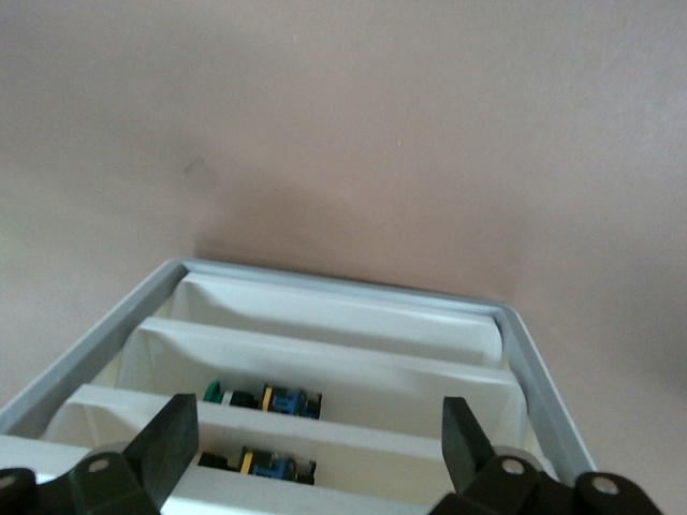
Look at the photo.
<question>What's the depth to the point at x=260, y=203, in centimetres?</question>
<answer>~32 centimetres</answer>
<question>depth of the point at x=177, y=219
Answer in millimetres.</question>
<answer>~337 millimetres</answer>
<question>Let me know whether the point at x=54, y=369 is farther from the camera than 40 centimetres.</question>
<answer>No</answer>
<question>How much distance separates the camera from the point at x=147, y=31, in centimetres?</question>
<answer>~28 centimetres</answer>
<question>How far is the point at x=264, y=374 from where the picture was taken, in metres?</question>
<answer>~0.28 metres</answer>
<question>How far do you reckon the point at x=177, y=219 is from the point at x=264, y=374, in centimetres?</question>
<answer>~15 centimetres</answer>
